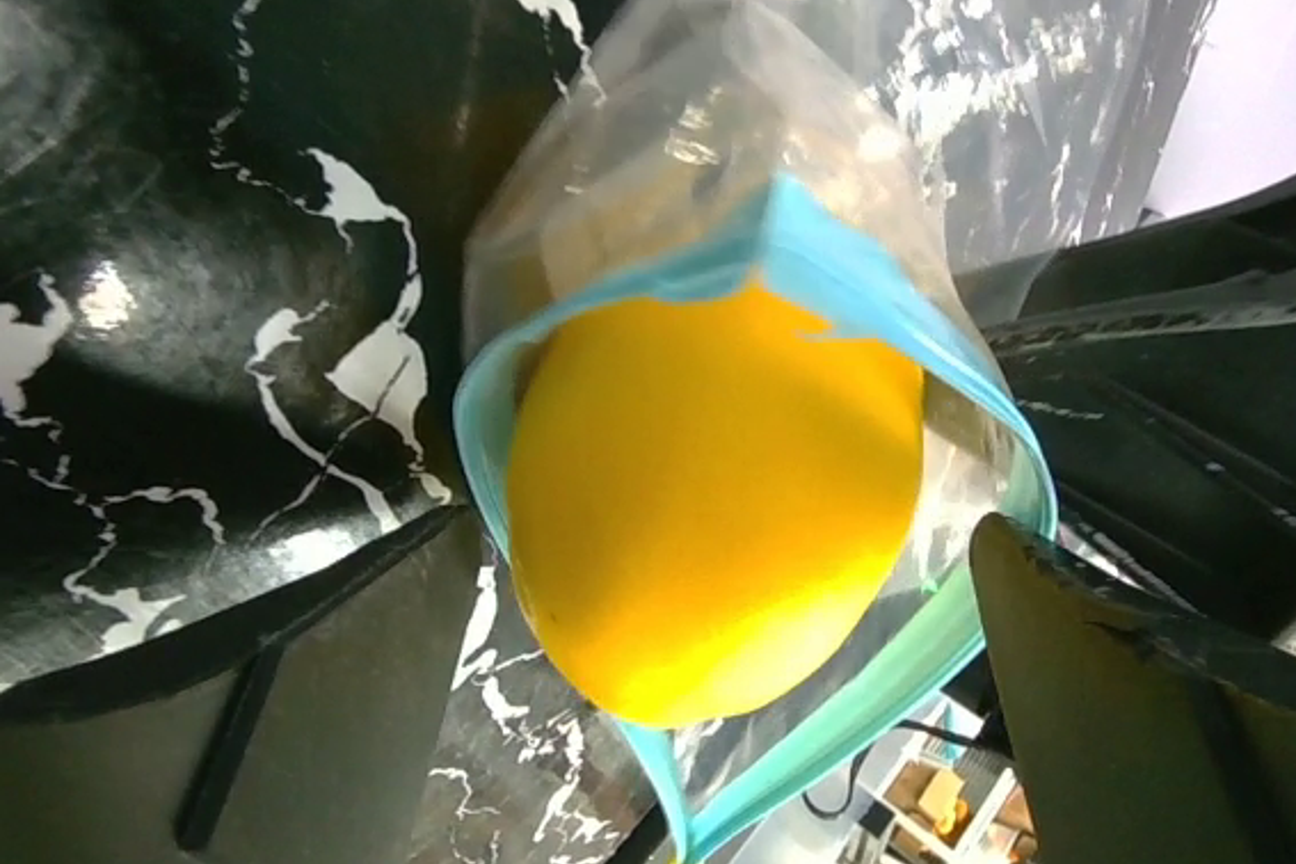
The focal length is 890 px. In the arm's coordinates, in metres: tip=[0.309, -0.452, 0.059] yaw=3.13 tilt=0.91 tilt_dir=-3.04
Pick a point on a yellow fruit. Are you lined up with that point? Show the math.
Yellow fruit: pixel (714, 460)
Going straight down, the gripper lands at: (723, 526)
Error right in the image ~ -0.006 m
Error up in the image ~ 0.025 m
Image right, in the arm's axes = (cos(yaw), sin(yaw)) = (cos(3.13), sin(3.13)) = (-1.000, 0.012)
Image up, in the arm's axes = (-sin(yaw), cos(yaw)) = (-0.012, -1.000)
Move = error right * image right + error up * image up = -0.006 * (-1.000, 0.012) + 0.025 * (-0.012, -1.000) = (0.006, -0.025) m
Target = tip + move = (0.309, -0.452) + (0.006, -0.025) = (0.315, -0.477) m
Distance to move = sqrt(0.006**2 + (-0.025)**2) = 0.026 m
Lined up (within 0.02 m)? 0.026 >= 0.02, so no
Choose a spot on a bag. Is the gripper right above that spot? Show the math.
Bag: pixel (856, 92)
Going straight down, the gripper lands at: (723, 526)
Error right in the image ~ 0.096 m
Error up in the image ~ 0.030 m
Image right, in the arm's axes = (cos(yaw), sin(yaw)) = (cos(3.13), sin(3.13)) = (-1.000, 0.012)
Image up, in the arm's axes = (-sin(yaw), cos(yaw)) = (-0.012, -1.000)
Move = error right * image right + error up * image up = 0.096 * (-1.000, 0.012) + 0.030 * (-0.012, -1.000) = (-0.096, -0.029) m
Target = tip + move = (0.309, -0.452) + (-0.096, -0.029) = (0.213, -0.481) m
Distance to move = sqrt((-0.096)**2 + (-0.029)**2) = 0.100 m
Lined up (within 0.02 m)? 0.100 >= 0.02, so no
